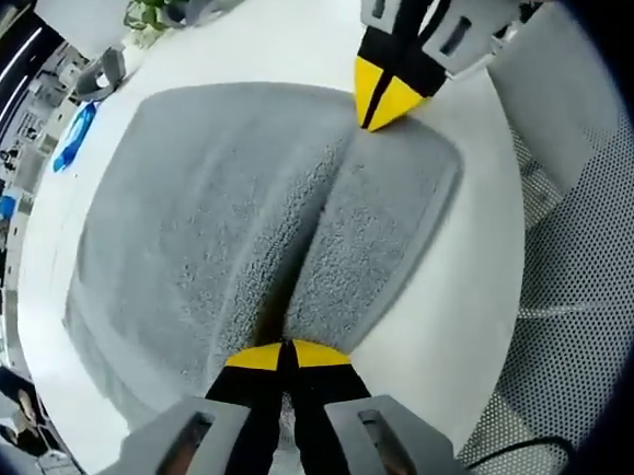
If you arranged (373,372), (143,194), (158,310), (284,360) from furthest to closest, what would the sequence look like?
(143,194)
(158,310)
(373,372)
(284,360)

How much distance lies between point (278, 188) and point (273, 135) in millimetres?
47

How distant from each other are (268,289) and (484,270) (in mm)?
129

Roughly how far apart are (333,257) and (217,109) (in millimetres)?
168

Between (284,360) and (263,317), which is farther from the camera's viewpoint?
(263,317)

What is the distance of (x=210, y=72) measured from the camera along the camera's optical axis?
0.203m

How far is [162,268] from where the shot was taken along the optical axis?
0.141m

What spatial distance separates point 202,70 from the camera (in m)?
0.210

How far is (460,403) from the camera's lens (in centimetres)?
9.4

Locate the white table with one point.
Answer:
[284,36]

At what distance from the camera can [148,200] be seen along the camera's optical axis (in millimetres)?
162

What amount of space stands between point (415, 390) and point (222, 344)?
11.5 cm

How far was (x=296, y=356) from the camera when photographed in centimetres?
8.8

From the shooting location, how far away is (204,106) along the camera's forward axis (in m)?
0.180

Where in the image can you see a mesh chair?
(578, 267)

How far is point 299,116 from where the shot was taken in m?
0.157

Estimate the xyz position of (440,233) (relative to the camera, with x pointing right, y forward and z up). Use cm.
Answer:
(7.3, 12.3, 0.2)

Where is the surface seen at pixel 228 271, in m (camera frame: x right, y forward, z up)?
(-0.053, 0.132, -0.021)

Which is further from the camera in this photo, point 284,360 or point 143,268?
point 143,268

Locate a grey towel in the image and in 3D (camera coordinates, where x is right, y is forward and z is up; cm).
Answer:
[229,212], at (-5.7, 14.3, 1.6)
